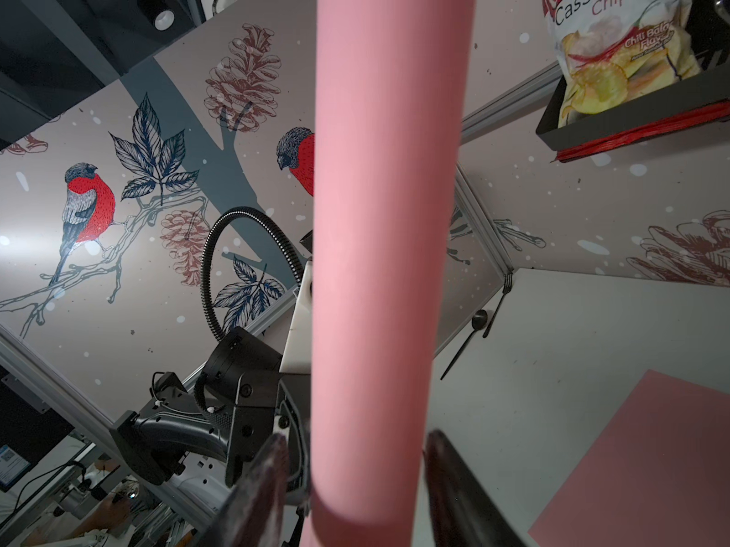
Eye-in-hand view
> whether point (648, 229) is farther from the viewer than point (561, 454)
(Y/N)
Y.
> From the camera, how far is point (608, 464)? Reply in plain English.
From the lens, point (608, 464) is about 0.438m away.
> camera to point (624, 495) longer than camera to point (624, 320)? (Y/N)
N.
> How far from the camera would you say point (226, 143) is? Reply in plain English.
Point (226, 143) lies at roughly 0.708m from the camera.
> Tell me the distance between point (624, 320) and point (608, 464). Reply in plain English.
The distance separating point (624, 320) and point (608, 464) is roughly 0.265m.
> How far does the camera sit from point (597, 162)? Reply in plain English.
The z-distance from the camera to point (597, 162) is 0.597m.
